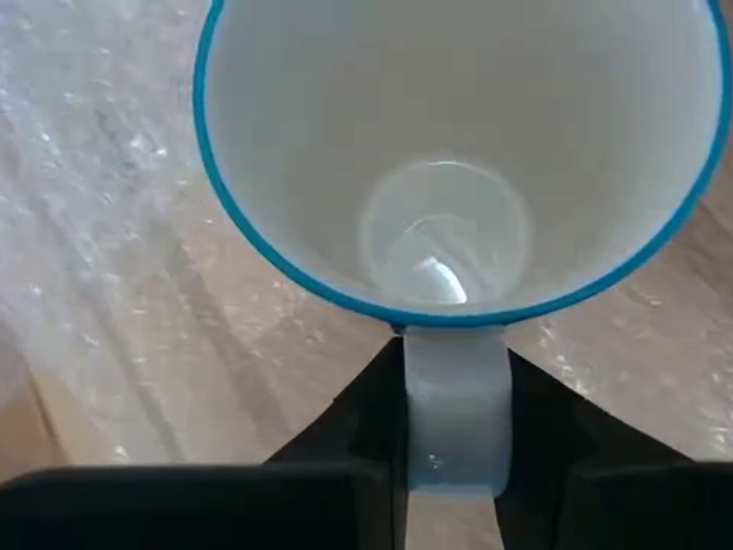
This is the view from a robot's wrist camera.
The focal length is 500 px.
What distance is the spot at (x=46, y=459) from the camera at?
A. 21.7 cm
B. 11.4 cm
A.
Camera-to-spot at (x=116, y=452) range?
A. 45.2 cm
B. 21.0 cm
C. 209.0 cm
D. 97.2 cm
B.
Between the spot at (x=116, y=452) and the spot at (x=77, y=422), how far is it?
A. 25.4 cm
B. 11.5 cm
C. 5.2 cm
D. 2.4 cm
D.
